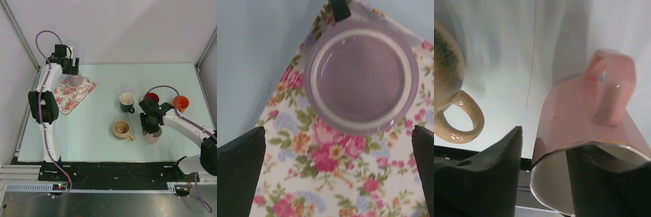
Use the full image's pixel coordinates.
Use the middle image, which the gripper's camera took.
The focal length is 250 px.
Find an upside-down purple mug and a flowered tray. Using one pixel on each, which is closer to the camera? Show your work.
Upside-down purple mug: at (362, 79), depth ≈ 17.3 cm
Flowered tray: at (346, 216), depth ≈ 28.6 cm
Depths: 17.3 < 28.6
Closer: upside-down purple mug
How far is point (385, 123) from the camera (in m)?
0.176
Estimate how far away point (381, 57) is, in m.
0.169
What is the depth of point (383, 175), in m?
0.274
